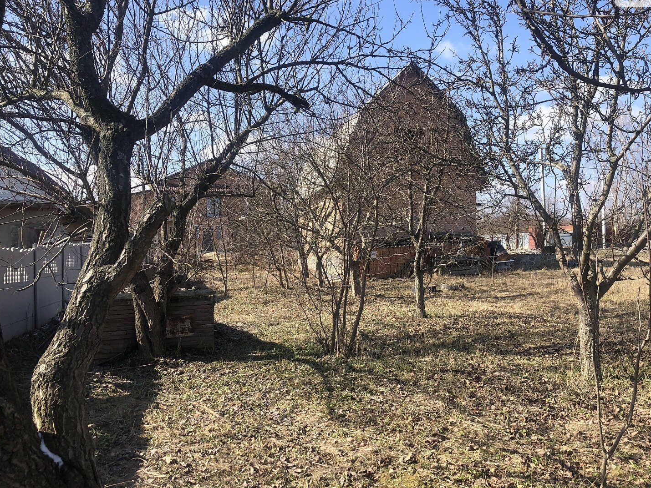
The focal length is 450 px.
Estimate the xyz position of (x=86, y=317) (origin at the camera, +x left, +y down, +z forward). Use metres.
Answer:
(1.33, 0.41, 2.53)

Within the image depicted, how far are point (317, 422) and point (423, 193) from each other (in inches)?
208

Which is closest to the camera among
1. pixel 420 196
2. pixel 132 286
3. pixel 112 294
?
pixel 112 294

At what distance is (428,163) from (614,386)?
4371 millimetres

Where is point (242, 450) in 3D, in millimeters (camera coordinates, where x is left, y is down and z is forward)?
(790, 1984, 4299)

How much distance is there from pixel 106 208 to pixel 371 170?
4947mm

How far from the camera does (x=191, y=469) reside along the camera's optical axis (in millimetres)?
4006

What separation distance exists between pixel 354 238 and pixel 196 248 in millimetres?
4762

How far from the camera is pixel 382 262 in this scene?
16.0 meters

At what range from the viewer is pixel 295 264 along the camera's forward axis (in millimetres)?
14983

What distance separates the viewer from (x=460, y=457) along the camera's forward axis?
3.89 m

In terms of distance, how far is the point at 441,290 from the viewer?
15069 millimetres

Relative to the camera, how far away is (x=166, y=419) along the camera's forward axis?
5.16 m

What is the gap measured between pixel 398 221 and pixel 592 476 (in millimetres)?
7351

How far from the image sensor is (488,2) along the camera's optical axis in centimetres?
608

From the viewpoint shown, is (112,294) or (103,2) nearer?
(112,294)

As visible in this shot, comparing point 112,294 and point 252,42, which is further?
point 252,42

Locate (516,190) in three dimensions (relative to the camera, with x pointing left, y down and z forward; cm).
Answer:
(-257, -72, 603)

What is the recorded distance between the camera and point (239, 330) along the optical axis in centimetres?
959

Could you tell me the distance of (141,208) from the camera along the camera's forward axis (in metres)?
8.24

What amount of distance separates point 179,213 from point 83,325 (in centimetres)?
474

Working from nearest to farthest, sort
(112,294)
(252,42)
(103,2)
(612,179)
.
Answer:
(112,294)
(103,2)
(252,42)
(612,179)

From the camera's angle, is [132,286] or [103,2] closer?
[103,2]
